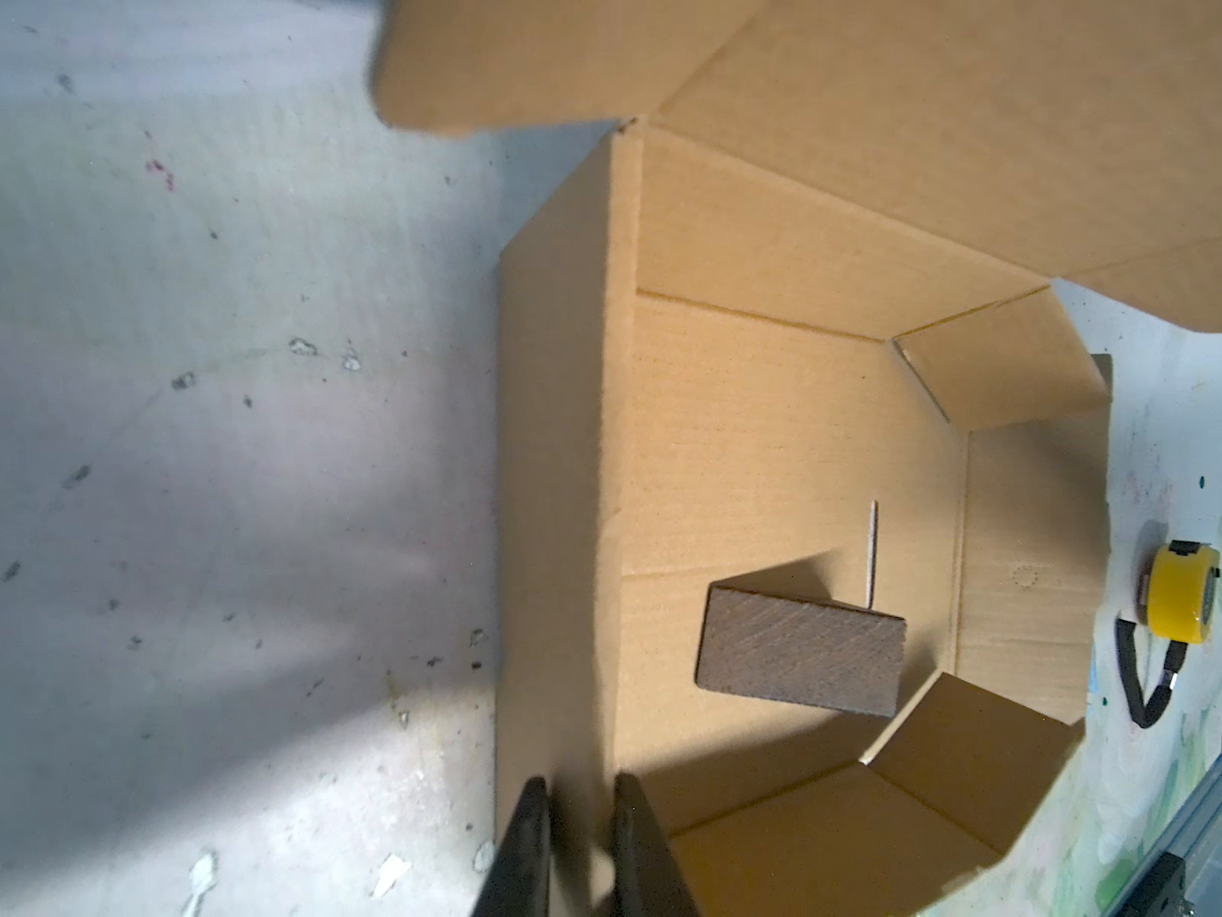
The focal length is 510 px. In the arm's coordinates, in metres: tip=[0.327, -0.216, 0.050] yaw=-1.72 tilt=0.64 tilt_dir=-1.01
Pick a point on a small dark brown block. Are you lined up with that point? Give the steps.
Small dark brown block: at (801, 663)
Spot straight below the gripper: (550, 774)
Offset right in the picture ~ 0.093 m
Offset up in the picture ~ 0.000 m
Picture right, in the arm's axes = (cos(yaw), sin(yaw)) = (cos(-1.72), sin(-1.72)) = (-0.149, -0.989)
Picture up, in the arm's axes = (-sin(yaw), cos(yaw)) = (0.989, -0.149)
Move = offset right * picture right + offset up * picture up = 0.093 * (-0.149, -0.989) + 0.000 * (0.989, -0.149) = (-0.014, -0.092) m
Goal = tip + move = (0.327, -0.216) + (-0.014, -0.092) = (0.313, -0.308) m
Length of the move = sqrt((-0.014)**2 + (-0.092)**2) = 0.093 m
Lined up (within 0.02 m)? 0.093 >= 0.02, so no
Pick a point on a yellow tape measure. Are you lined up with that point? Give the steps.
Yellow tape measure: at (1183, 591)
Spot straight below the gripper: (550, 774)
Offset right in the picture ~ 0.431 m
Offset up in the picture ~ -0.014 m, after correcting for the viewing angle (in raw pixels, the point is above the landing spot)
Picture right, in the arm's axes = (cos(yaw), sin(yaw)) = (cos(-1.72), sin(-1.72)) = (-0.149, -0.989)
Picture up, in the arm's axes = (-sin(yaw), cos(yaw)) = (0.989, -0.149)
Move = offset right * picture right + offset up * picture up = 0.431 * (-0.149, -0.989) + (-0.014) * (0.989, -0.149) = (-0.078, -0.424) m
Goal = tip + move = (0.327, -0.216) + (-0.078, -0.424) = (0.249, -0.640) m
Length of the move = sqrt((-0.078)**2 + (-0.424)**2) = 0.431 m
Lined up (within 0.02 m)? 0.431 >= 0.02, so no
